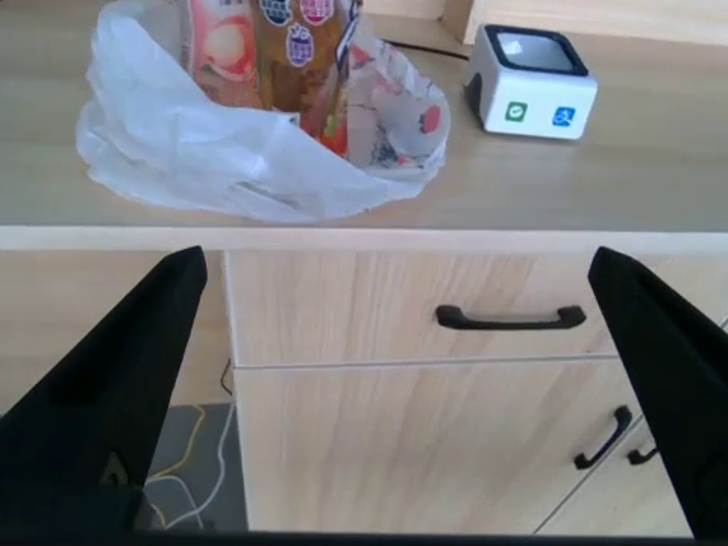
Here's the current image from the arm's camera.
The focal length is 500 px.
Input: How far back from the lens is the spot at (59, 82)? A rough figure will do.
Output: Estimated at 45 cm.
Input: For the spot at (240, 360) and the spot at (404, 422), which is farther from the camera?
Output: Looks like the spot at (404, 422).
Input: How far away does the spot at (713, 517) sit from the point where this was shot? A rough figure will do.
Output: Approximately 9 cm.
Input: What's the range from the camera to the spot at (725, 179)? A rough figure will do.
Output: Approximately 46 cm.
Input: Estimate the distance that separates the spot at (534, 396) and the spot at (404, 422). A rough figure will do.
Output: approx 14 cm
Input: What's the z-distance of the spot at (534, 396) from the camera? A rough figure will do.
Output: It's about 51 cm away.
